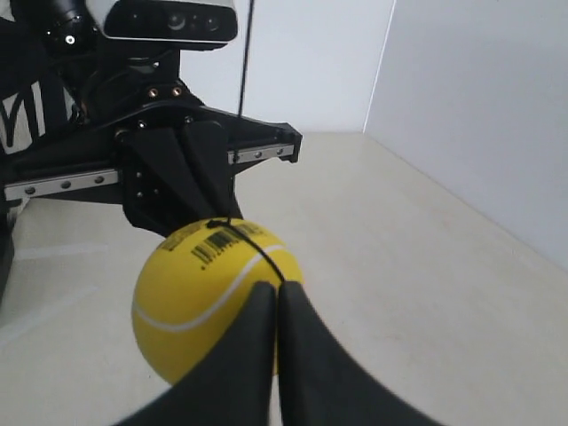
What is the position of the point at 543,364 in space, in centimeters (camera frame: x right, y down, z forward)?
(25.9, 16.7, 43.7)

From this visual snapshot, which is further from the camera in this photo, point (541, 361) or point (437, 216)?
point (437, 216)

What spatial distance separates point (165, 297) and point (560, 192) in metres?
0.59

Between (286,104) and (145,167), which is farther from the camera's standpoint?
(286,104)

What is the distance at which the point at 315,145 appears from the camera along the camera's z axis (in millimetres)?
923

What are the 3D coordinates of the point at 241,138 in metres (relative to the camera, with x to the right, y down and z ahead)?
(-0.022, -0.030, 0.230)

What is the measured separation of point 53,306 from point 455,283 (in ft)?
1.46

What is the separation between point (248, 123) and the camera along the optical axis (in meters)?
0.23

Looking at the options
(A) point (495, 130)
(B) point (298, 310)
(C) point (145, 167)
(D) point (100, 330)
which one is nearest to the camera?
(B) point (298, 310)

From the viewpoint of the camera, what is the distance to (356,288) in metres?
0.49

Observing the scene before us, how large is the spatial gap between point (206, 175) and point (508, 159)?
56.7 centimetres

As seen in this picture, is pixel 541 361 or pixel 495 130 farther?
pixel 495 130

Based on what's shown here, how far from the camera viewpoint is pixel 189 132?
202mm

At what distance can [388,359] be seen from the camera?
406mm

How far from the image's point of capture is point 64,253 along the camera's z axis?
19.01 inches

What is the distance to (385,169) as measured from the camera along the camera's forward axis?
34.18 inches

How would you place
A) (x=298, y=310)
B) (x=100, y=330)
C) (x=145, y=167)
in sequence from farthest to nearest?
(x=100, y=330) > (x=145, y=167) > (x=298, y=310)

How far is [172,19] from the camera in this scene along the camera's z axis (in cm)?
20.4

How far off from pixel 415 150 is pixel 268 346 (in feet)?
2.53

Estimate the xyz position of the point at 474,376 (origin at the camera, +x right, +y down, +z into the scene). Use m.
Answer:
(0.176, 0.166, 0.406)

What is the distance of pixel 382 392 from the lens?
6.8 centimetres

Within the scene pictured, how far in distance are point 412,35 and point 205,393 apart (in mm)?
837

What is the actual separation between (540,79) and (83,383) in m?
0.62
